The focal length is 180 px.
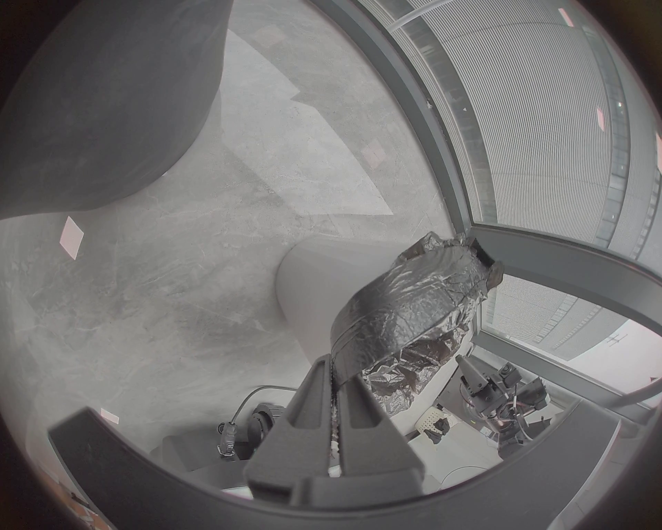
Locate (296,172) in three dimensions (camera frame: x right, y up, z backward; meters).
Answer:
(-0.059, 0.162, -0.285)

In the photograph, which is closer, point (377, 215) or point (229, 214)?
point (229, 214)

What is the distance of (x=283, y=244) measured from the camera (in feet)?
1.006

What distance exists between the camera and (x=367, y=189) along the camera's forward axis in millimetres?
372

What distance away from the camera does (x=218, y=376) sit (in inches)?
11.72

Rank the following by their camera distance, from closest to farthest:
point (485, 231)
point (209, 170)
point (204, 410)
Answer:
point (209, 170) → point (204, 410) → point (485, 231)

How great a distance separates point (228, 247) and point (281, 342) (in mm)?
221

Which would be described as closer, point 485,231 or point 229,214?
point 229,214

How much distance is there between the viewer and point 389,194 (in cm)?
41.0

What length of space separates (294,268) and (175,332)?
0.808ft

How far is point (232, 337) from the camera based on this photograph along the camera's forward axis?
0.297 metres

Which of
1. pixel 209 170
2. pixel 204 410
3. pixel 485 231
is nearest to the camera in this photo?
pixel 209 170

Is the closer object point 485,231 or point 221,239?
point 221,239

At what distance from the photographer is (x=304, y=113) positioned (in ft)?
0.847

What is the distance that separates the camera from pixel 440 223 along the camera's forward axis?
56.7 centimetres

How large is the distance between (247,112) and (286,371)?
524 mm

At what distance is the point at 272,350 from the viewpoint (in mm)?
348

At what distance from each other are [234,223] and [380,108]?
41.5cm

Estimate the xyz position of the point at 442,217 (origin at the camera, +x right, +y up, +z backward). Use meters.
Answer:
(0.399, 0.176, -0.564)

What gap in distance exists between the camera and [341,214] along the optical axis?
354 mm

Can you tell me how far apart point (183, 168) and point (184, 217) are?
0.074m

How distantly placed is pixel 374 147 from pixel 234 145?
29.0 centimetres

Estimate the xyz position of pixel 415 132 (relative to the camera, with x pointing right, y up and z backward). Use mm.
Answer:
(238, 377, -402)
